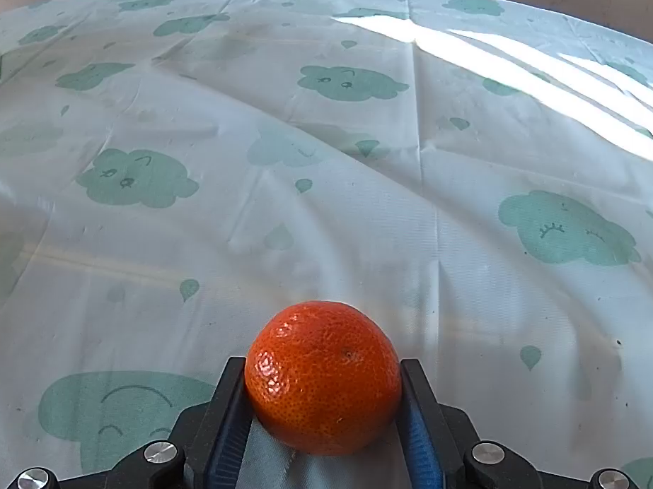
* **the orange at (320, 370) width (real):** 4 cm
